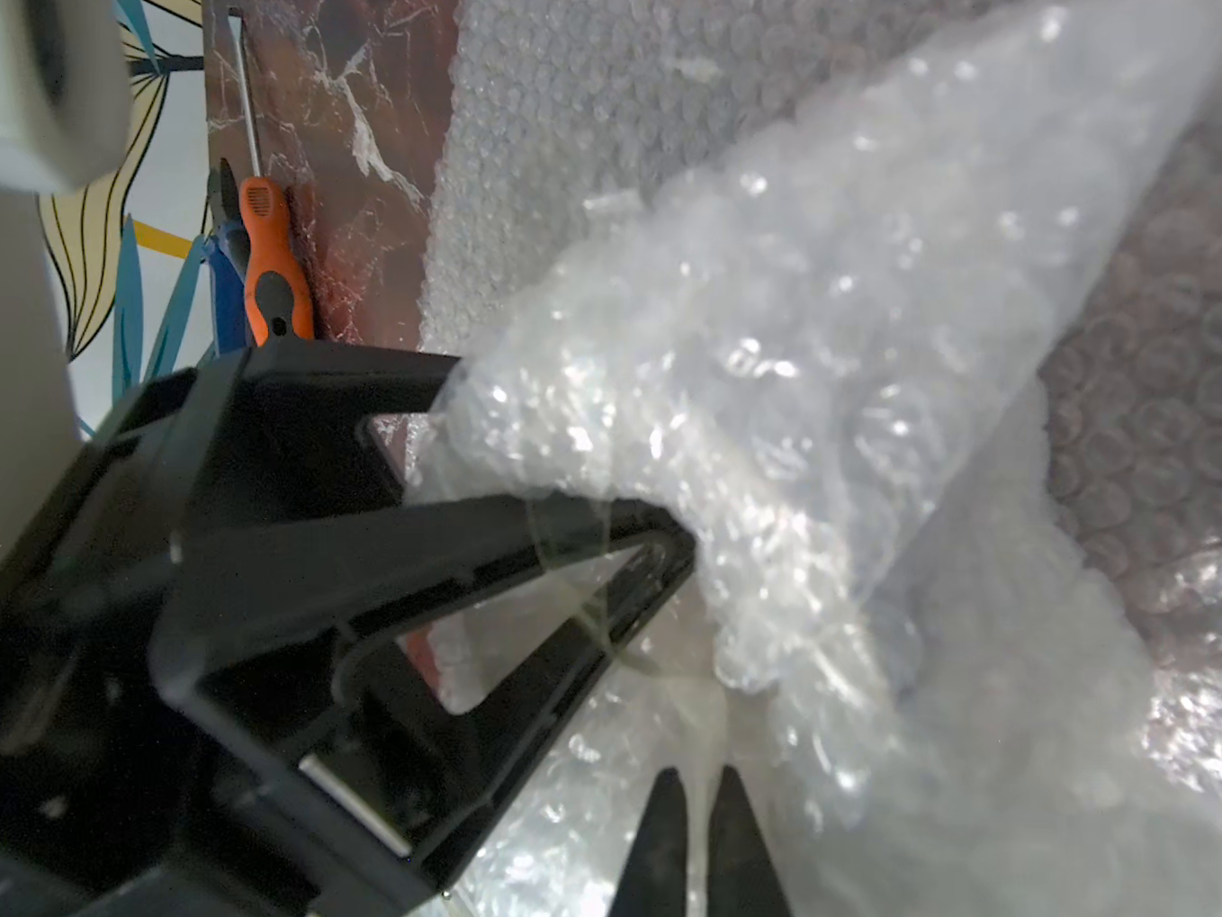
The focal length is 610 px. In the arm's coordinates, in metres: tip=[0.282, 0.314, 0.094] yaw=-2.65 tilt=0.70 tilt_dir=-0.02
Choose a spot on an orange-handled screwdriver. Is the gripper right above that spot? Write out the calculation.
Orange-handled screwdriver: at (280, 298)
Where the gripper would land: (882, 619)
Offset right in the image ≈ -0.334 m
Offset up in the image ≈ 0.094 m
Image right, in the arm's axes = (cos(yaw), sin(yaw)) = (cos(-2.65), sin(-2.65)) = (-0.882, -0.472)
Image up, in the arm's axes = (-sin(yaw), cos(yaw)) = (0.472, -0.882)
Move = offset right × image right + offset up × image up = -0.334 × (-0.882, -0.472) + 0.094 × (0.472, -0.882) = (0.339, 0.075) m
New position = tip + move = (0.282, 0.314) + (0.339, 0.075) = (0.621, 0.389) m
Length of the move = √(0.339² + 0.075²) = 0.347 m
Lined up (within 0.02 m)? 0.347 ≥ 0.02, so no
